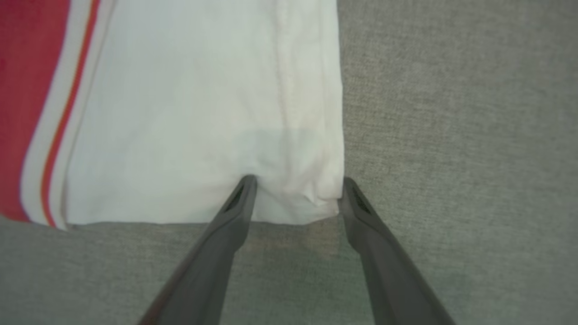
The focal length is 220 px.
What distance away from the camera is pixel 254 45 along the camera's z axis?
83 mm

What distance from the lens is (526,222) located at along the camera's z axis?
0.097 m

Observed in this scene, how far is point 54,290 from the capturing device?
105 mm

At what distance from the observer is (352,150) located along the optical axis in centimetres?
9.1

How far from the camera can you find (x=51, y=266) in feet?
0.336

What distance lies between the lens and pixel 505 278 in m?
0.101

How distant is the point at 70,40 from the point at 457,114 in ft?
0.529

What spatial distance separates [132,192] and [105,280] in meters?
0.051

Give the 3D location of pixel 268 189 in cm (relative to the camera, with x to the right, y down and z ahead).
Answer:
(-0.8, 1.2, 9.4)

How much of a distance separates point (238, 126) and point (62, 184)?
0.083 meters

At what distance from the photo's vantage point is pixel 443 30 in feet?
0.282

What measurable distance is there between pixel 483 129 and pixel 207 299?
0.121m

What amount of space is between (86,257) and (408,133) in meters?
0.158

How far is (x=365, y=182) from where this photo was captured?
94 millimetres

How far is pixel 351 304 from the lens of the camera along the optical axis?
0.338ft

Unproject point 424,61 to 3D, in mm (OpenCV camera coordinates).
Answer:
(54, -41, 87)

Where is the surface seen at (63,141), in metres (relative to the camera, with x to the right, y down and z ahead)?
(-0.096, -0.009, 0.090)

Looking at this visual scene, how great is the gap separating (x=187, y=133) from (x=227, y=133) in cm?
1.7
